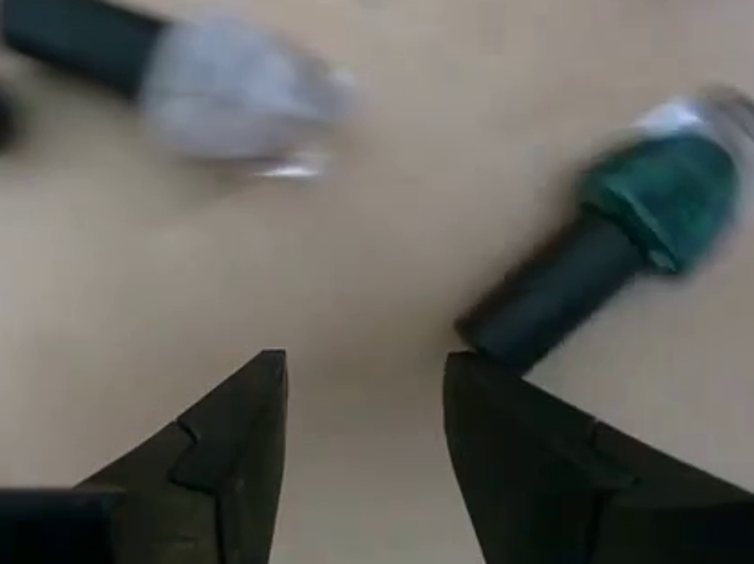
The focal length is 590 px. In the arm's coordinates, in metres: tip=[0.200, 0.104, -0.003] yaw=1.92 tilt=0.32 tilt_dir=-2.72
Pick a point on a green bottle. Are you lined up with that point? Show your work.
Green bottle: at (639, 214)
Spot straight below the gripper: (356, 367)
Gap right in the picture ≈ 0.047 m
Gap up in the picture ≈ 0.029 m
Picture right, in the arm's axes = (cos(yaw), sin(yaw)) = (cos(1.92), sin(1.92)) = (-0.342, 0.940)
Picture up, in the arm's axes = (-sin(yaw), cos(yaw)) = (-0.940, -0.342)
Move = gap right × picture right + gap up × picture up = 0.047 × (-0.342, 0.940) + 0.029 × (-0.940, -0.342) = (-0.043, 0.034) m
Goal = tip + move = (0.200, 0.104) + (-0.043, 0.034) = (0.157, 0.138) m
Distance to move = √((-0.043)² + 0.034²) = 0.055 m
Lined up (within 0.02 m)? 0.055 ≥ 0.02, so no
